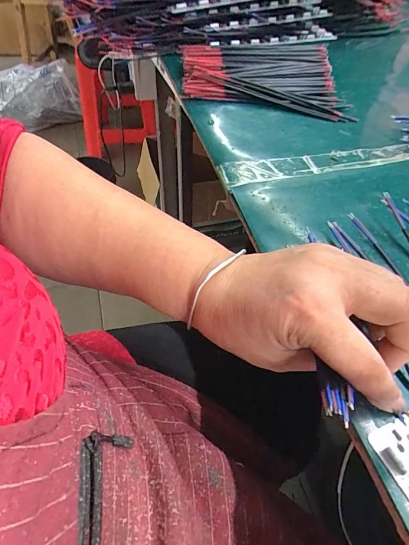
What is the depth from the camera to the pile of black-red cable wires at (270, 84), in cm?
44.5
